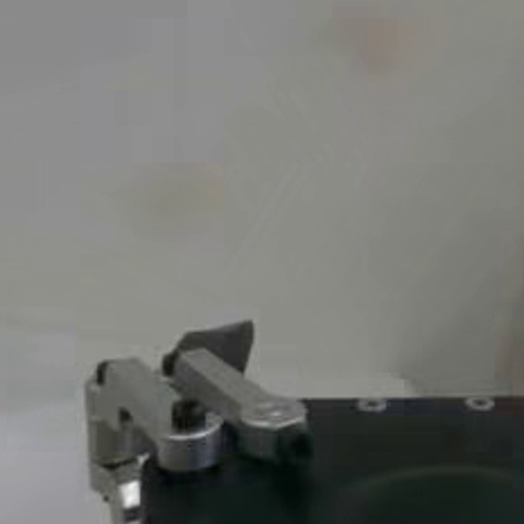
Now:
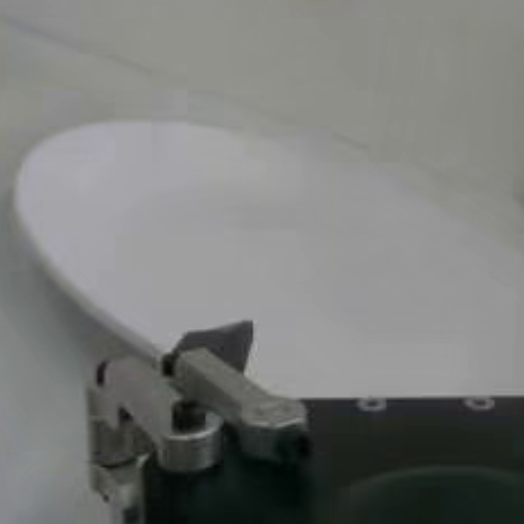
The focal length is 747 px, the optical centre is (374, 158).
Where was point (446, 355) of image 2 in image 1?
out of view
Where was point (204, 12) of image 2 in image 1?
[28, 244]
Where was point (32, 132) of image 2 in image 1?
out of view
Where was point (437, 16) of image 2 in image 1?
[275, 202]
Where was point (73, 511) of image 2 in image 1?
out of view
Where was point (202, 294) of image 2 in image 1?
out of view
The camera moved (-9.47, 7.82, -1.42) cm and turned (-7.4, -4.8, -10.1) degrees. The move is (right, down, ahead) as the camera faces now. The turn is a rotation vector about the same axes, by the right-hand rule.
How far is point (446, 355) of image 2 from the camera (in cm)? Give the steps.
Match in image 1: out of view, so can't triangulate
Estimated depth ≈ 37.5 cm
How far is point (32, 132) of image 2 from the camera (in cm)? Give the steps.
Match in image 1: out of view, so can't triangulate
Estimated depth ≈ 47.1 cm
